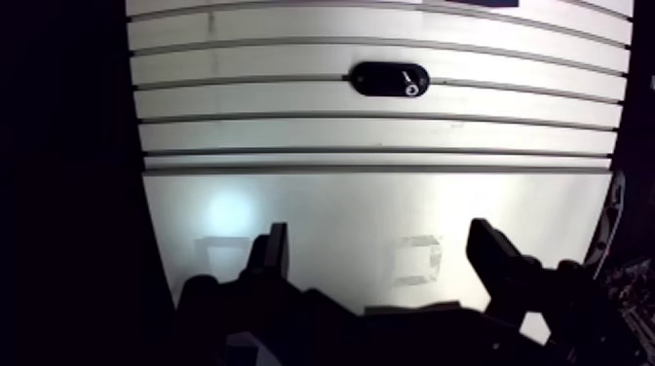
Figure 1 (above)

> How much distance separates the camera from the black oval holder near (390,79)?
around 462 millimetres
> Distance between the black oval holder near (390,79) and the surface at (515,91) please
around 197 millimetres
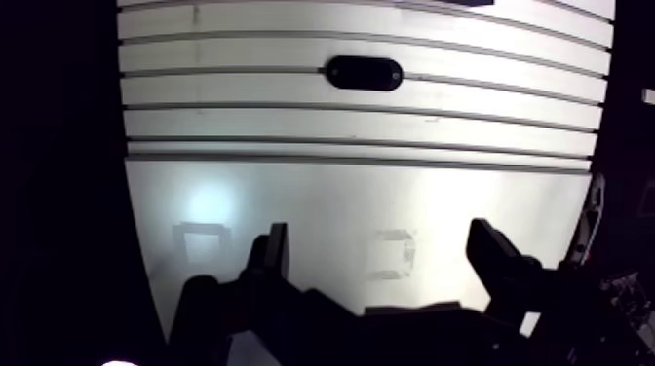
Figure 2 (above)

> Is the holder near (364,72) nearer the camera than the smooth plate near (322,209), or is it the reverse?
the holder
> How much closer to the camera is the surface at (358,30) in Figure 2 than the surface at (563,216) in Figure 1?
89 millimetres
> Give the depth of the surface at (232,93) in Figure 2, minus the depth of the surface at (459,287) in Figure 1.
-115 millimetres
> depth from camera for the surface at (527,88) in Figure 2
around 496 millimetres
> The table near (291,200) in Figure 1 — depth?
around 537 millimetres
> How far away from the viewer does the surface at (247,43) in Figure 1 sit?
around 458 millimetres
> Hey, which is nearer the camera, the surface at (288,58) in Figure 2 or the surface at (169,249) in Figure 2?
the surface at (288,58) in Figure 2
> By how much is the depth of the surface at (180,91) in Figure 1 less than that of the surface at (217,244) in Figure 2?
108 millimetres
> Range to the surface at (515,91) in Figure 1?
around 478 millimetres
